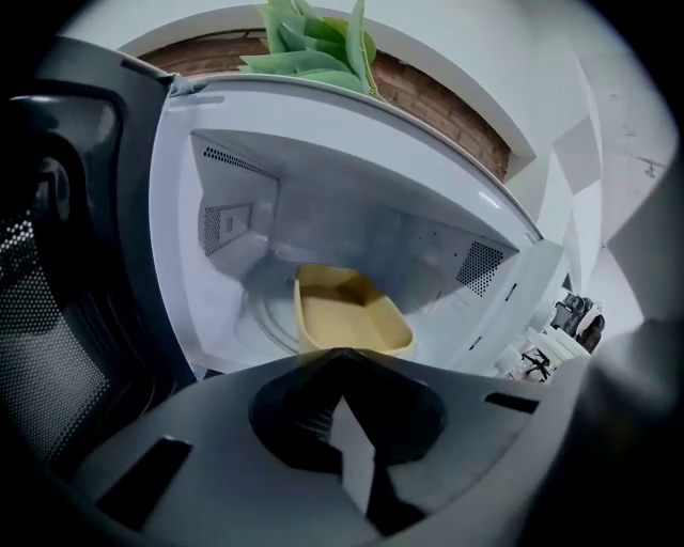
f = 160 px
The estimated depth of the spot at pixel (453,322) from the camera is 17.7 centimeters.
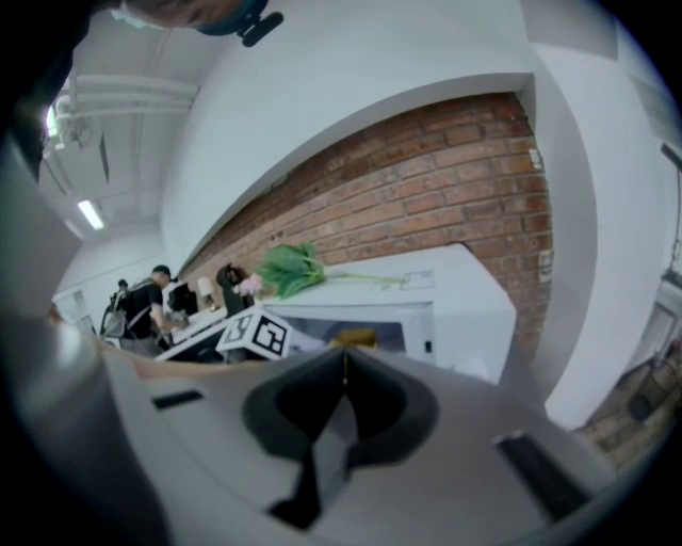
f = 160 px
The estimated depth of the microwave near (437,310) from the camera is 14.4 centimeters.
